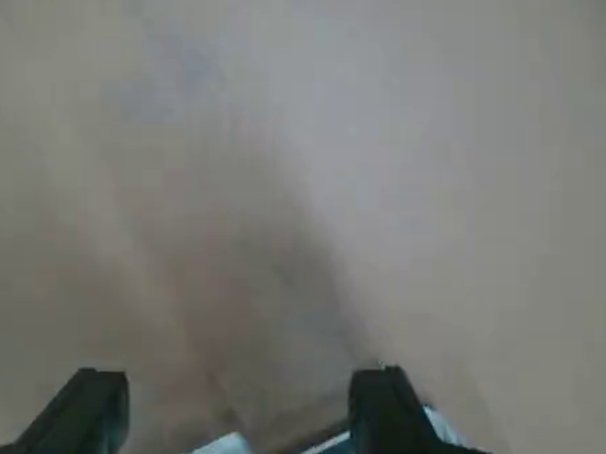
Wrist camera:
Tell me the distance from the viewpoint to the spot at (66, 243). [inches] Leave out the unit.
14.2
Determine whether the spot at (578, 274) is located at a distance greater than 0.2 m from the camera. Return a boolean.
true
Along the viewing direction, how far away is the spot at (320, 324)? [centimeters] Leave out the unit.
36.7
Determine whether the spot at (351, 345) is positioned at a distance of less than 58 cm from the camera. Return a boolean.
true
